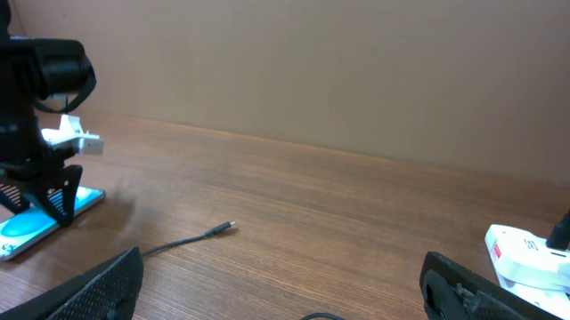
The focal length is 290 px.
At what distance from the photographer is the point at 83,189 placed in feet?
1.435

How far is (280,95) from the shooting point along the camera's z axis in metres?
0.623

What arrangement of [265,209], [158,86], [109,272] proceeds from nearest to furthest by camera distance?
[109,272] → [265,209] → [158,86]

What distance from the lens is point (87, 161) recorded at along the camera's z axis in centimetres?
54.8

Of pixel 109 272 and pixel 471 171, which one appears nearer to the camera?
pixel 109 272

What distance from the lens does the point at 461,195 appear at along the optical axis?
0.472 m

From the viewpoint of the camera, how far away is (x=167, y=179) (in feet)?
1.631

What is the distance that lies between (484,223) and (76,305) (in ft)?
1.579

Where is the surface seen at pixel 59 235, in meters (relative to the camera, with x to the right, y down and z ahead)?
(-0.284, 0.097, 0.364)

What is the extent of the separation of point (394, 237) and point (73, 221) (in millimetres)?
431

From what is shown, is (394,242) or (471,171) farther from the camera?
(471,171)

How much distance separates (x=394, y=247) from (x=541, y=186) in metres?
0.356

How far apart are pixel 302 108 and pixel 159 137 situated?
33.6cm

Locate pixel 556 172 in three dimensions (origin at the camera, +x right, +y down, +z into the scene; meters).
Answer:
(0.480, 0.024, 0.501)

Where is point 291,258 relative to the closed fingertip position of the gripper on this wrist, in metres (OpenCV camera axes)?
(0.011, 0.082, 0.244)

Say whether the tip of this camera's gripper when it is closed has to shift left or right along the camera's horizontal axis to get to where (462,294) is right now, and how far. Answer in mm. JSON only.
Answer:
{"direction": "right", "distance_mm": 47}

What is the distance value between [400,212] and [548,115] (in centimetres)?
30.8

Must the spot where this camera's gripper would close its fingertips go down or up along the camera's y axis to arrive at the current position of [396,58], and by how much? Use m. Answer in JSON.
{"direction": "up", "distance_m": 0.216}

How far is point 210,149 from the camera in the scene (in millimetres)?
613

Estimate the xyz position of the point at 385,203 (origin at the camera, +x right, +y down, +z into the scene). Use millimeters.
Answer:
(160, 69, 448)

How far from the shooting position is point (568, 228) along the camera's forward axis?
27.1 centimetres

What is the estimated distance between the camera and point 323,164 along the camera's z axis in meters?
0.564

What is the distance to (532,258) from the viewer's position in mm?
273

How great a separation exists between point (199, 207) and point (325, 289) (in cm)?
21.8

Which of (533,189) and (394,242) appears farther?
(533,189)

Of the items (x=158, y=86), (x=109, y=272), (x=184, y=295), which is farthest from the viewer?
(x=158, y=86)

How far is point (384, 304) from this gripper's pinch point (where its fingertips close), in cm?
24.3
